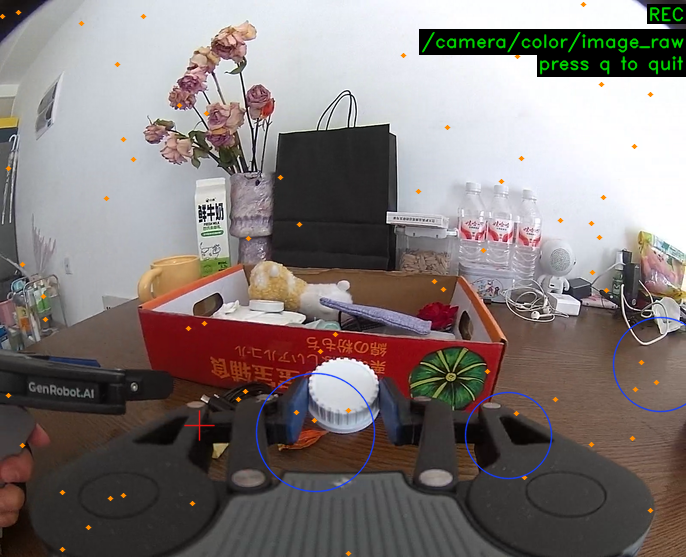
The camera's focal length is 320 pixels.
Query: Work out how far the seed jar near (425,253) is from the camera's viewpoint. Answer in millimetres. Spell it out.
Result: Five hundred eighty-two millimetres.
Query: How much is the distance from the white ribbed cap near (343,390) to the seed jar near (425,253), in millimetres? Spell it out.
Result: Five hundred two millimetres.
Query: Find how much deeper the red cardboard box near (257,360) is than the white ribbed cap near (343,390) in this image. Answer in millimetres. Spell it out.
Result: One hundred twenty-five millimetres.
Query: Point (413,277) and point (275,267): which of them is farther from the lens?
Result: Point (413,277).
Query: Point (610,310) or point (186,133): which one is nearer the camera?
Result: Point (610,310).
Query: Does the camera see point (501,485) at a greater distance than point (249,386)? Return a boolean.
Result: False
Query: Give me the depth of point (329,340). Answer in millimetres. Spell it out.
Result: Two hundred twenty-nine millimetres.
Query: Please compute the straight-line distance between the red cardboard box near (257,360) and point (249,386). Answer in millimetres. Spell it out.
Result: Twenty-six millimetres.
